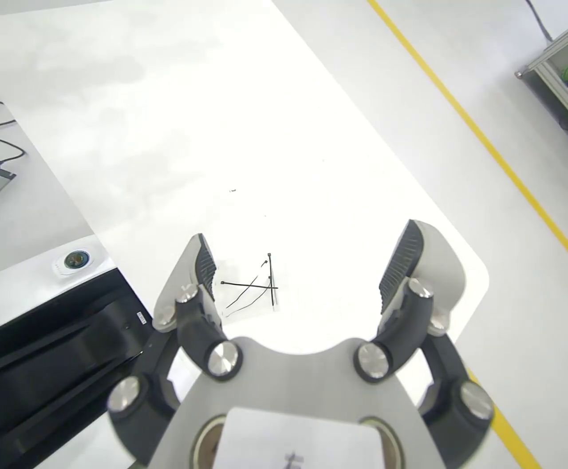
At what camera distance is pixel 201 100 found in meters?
0.41

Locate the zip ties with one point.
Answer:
(251, 284)

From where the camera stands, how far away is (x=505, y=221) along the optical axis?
1.41m

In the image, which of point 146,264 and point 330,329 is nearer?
point 146,264

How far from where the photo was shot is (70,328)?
54.4cm

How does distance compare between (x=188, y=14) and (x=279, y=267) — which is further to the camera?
(x=188, y=14)

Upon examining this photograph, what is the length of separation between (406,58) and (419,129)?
0.65 meters

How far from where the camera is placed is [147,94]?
1.260 feet

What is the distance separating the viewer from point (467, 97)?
163.9 centimetres

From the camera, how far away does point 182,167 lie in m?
0.37

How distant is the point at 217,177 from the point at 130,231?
164 mm

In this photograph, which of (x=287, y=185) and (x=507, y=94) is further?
(x=507, y=94)

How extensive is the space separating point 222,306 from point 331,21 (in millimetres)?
2074

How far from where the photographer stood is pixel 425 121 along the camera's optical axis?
4.868 feet

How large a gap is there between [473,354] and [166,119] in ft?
5.63

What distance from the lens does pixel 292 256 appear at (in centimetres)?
37.7

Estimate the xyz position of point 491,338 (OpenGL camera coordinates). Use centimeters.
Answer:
(111.4, -69.4, -115.5)

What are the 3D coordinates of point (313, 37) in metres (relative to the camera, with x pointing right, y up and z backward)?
(0.091, 1.329, -1.450)
